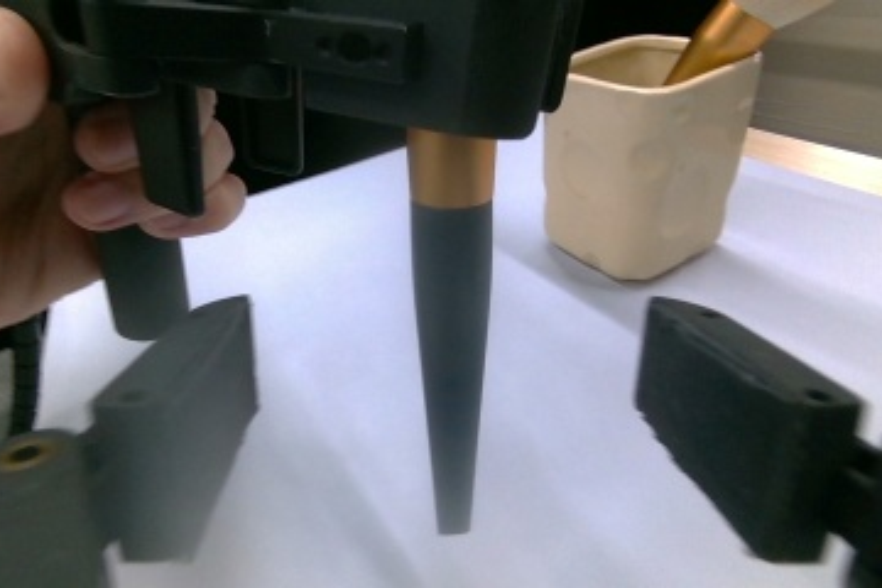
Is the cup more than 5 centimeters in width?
yes
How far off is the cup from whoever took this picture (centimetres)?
24.1 centimeters
